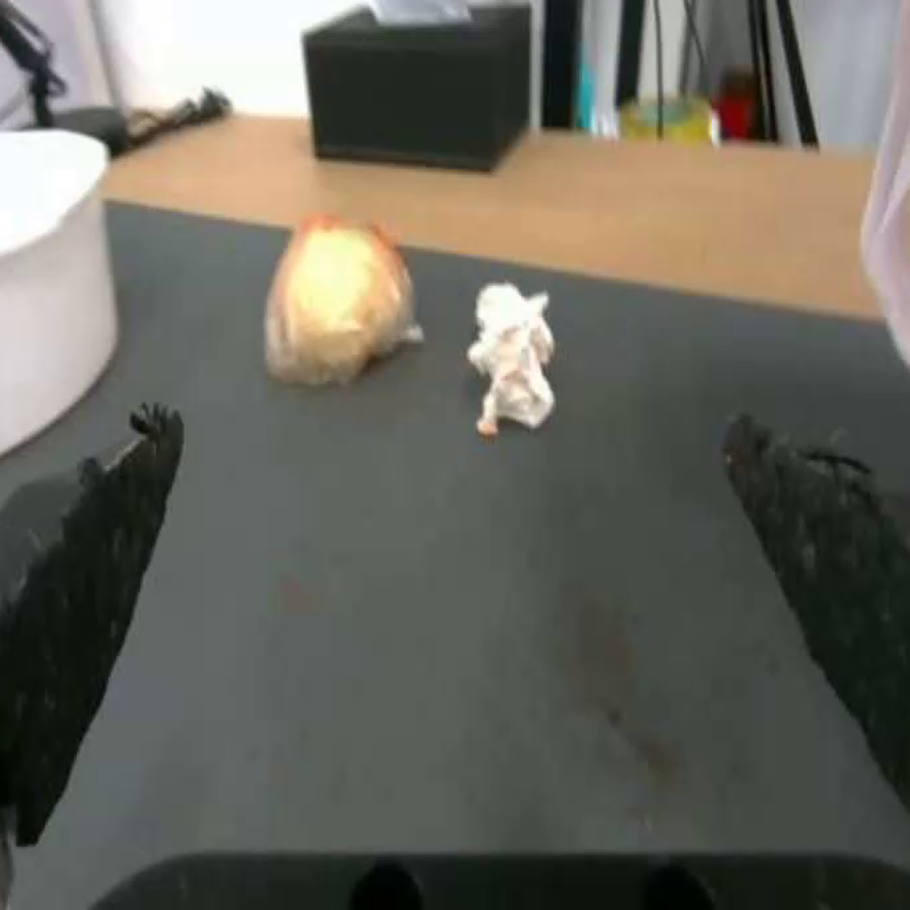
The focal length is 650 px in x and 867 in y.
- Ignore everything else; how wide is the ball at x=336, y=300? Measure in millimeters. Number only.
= 86
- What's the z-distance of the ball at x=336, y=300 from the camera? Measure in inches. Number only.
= 14.2
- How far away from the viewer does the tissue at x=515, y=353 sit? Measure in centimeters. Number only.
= 31.9
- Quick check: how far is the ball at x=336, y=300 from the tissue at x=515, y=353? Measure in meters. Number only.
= 0.104
